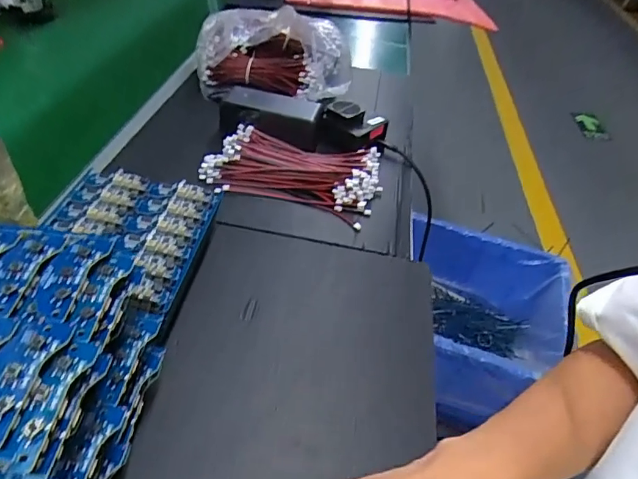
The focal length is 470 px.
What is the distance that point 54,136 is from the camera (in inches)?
50.32

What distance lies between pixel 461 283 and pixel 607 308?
1025 millimetres

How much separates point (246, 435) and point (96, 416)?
313 mm

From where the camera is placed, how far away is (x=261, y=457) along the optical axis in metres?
0.541

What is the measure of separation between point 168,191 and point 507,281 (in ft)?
3.607

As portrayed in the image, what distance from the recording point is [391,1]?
3.974 feet

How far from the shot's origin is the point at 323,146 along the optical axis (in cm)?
60.6

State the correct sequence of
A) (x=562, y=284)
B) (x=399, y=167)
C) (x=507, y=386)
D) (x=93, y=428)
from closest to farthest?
(x=93, y=428) < (x=399, y=167) < (x=507, y=386) < (x=562, y=284)

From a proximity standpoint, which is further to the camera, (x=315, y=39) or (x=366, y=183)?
(x=315, y=39)

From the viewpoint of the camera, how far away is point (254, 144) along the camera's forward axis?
1.880 feet

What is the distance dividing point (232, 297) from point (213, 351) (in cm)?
6.7

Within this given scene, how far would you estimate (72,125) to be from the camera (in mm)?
1255

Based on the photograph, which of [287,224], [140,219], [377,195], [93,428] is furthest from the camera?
[377,195]

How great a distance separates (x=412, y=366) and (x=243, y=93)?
39.9 cm

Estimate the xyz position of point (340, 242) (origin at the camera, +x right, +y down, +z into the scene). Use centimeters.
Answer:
(2.2, 0.3, 49.7)

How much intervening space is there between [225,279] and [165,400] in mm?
148

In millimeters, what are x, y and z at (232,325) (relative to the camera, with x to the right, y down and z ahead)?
(-97, 97, 529)

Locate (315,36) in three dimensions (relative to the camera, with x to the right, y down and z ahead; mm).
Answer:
(-6, -291, 676)

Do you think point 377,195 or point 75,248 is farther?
point 377,195

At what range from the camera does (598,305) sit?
1.191 ft

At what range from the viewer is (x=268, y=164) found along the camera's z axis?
22.10 inches

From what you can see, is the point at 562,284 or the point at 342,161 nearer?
the point at 342,161

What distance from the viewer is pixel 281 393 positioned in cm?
55.4
